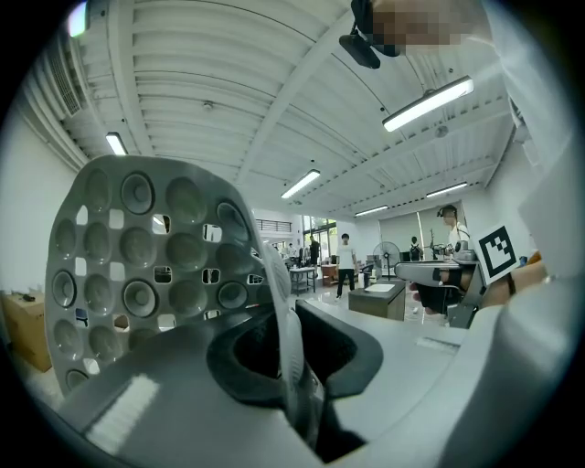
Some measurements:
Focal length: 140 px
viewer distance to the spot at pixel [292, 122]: 1.51 metres.
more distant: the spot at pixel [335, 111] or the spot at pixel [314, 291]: The spot at pixel [314, 291].
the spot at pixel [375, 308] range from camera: 1.18 metres.
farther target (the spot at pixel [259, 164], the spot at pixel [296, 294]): The spot at pixel [296, 294].
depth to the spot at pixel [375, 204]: 4.23 metres.
